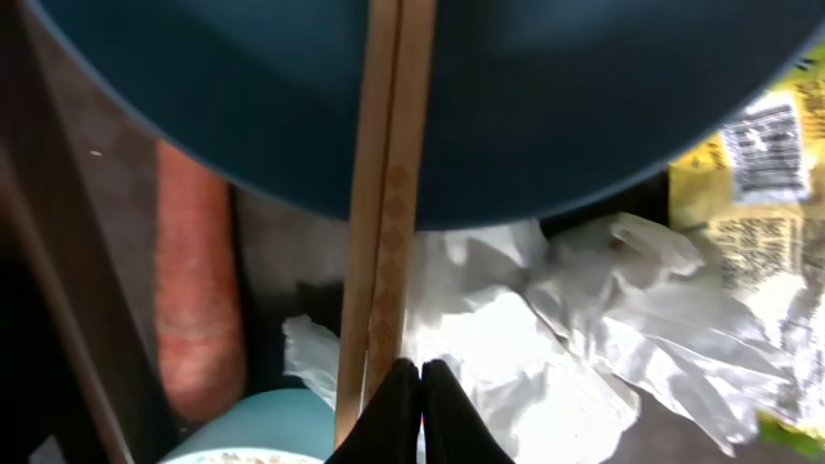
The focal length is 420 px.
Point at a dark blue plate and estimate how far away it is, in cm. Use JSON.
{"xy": [542, 103], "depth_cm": 12.2}
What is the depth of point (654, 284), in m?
0.11
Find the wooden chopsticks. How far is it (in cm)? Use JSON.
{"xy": [383, 219], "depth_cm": 9.4}
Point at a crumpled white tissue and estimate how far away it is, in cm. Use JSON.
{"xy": [542, 335], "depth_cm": 12.0}
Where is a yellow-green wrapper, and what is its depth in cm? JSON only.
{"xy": [761, 181], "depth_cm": 11.8}
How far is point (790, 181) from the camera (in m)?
0.11
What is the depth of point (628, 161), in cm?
9.7
